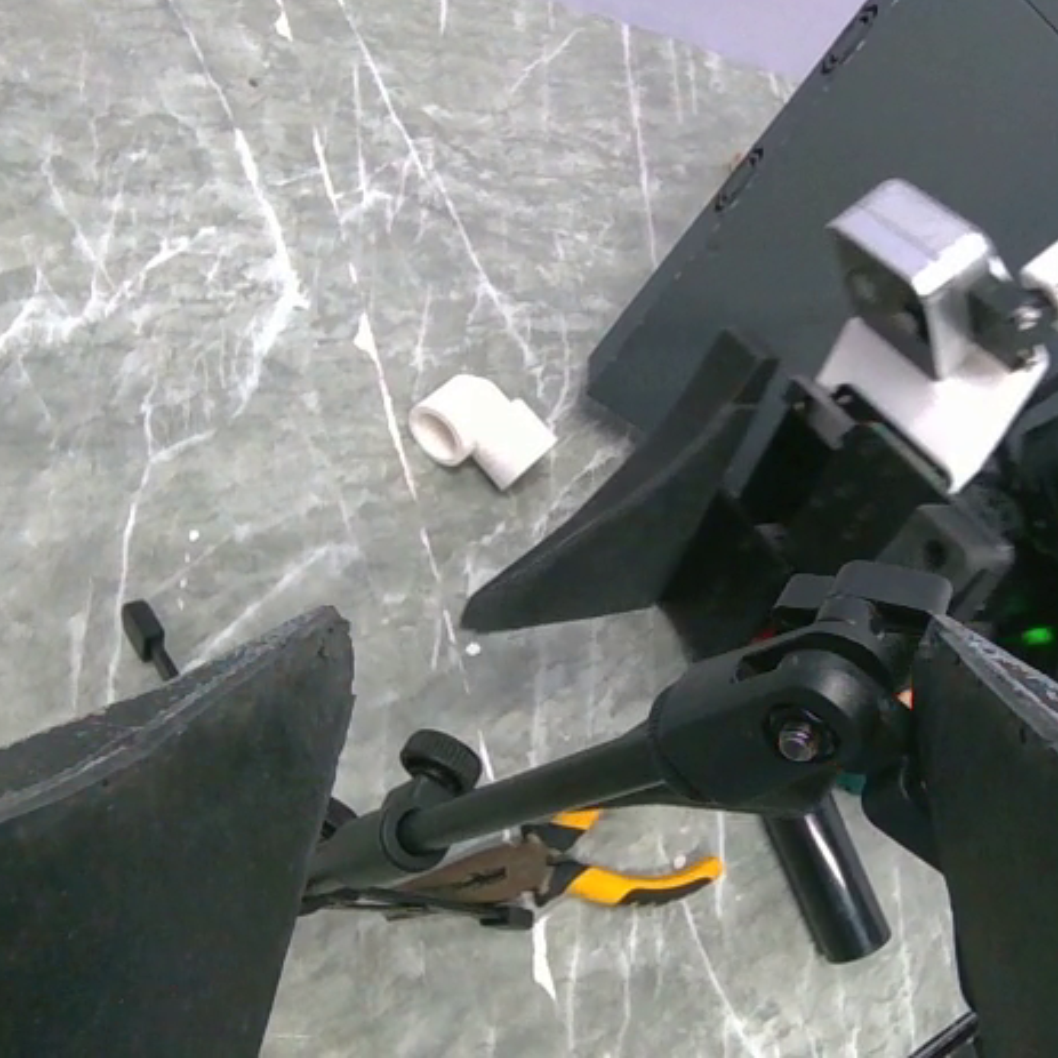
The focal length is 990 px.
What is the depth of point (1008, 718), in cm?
10.5
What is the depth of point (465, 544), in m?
0.47
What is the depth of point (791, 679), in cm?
15.7
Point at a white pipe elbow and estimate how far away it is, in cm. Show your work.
Location: (481, 435)
Endpoints: (425, 398), (534, 465)
Apparent size = √((534 − 425)² + (465 − 398)²) = 128 px
Real size ≈ 6.0 cm
Distance from the camera = focal length × real size ÷ apparent size = 990 × 6.0 ÷ 128 = 46.4 cm
